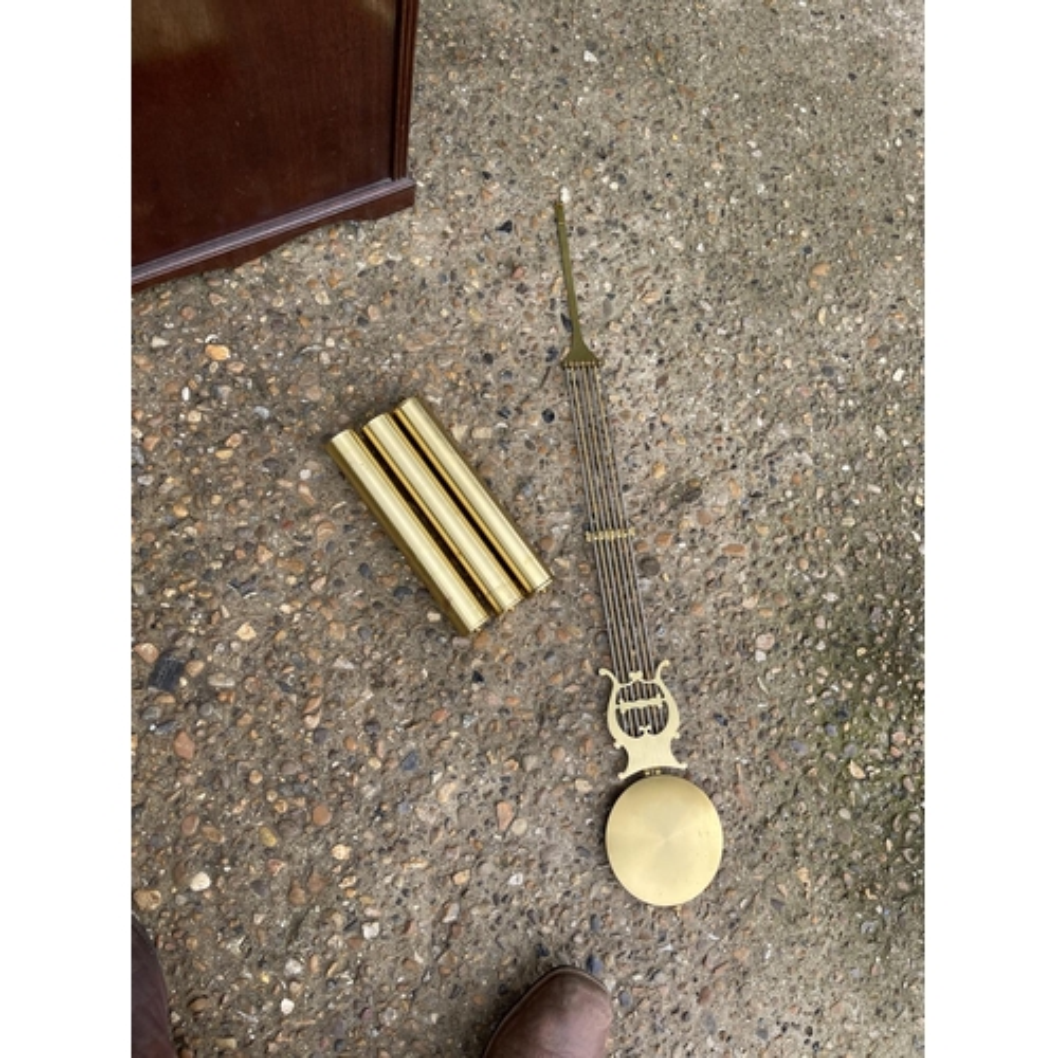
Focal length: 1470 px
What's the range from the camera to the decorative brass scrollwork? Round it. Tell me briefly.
About 1.9 metres from the camera.

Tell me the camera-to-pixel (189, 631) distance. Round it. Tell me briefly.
The depth is 1.8 metres.

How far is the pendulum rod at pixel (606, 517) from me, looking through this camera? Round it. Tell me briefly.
I'd say 1.9 metres.

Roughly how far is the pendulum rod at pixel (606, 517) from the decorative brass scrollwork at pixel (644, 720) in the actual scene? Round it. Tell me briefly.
Best guess: 0.3 metres.

